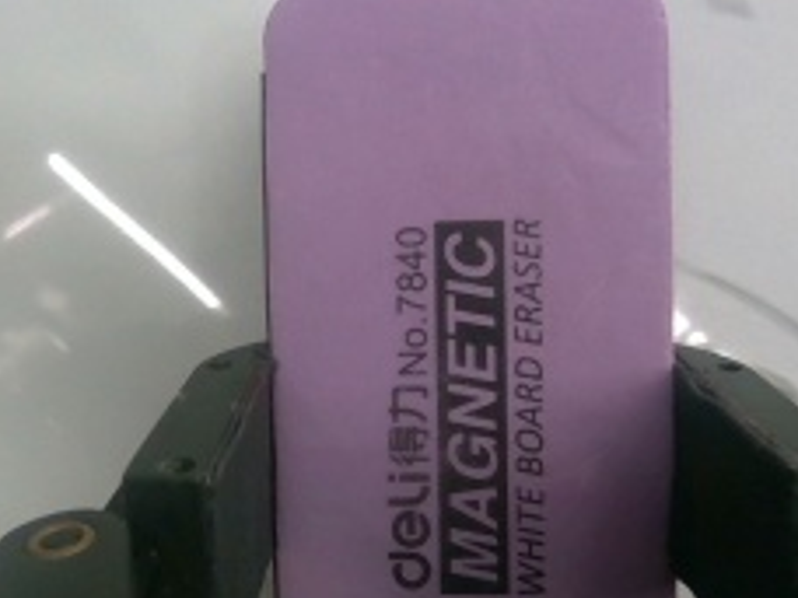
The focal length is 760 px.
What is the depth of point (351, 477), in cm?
9.0
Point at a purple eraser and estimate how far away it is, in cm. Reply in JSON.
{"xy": [467, 176], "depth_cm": 8.6}
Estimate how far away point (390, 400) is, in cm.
8.9
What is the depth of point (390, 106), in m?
0.087
